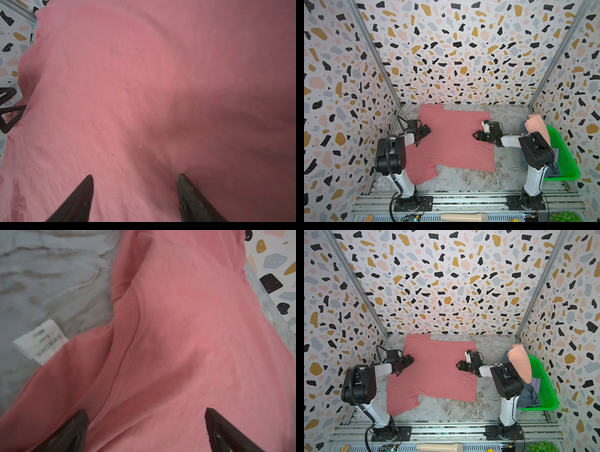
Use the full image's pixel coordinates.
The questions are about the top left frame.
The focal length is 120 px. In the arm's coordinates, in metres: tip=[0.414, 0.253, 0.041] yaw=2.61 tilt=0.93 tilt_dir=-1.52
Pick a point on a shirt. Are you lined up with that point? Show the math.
Shirt: at (153, 86)
Where the gripper would land if lowered straight down: (150, 175)
Offset right in the picture ≈ 0.009 m
Offset up in the picture ≈ 0.077 m
Picture right, in the arm's axes = (cos(yaw), sin(yaw)) = (cos(2.61), sin(2.61)) = (-0.862, 0.507)
Picture up, in the arm's axes = (-sin(yaw), cos(yaw)) = (-0.507, -0.862)
Move = offset right · picture right + offset up · picture up = 0.009 · (-0.862, 0.507) + 0.077 · (-0.507, -0.862) = (-0.047, -0.062) m
Target = tip + move = (0.414, 0.253) + (-0.047, -0.062) = (0.367, 0.191) m
Length of the move = √((-0.047)² + (-0.062)²) = 0.078 m
Lined up (within 0.02 m)? 0.078 ≥ 0.02, so no
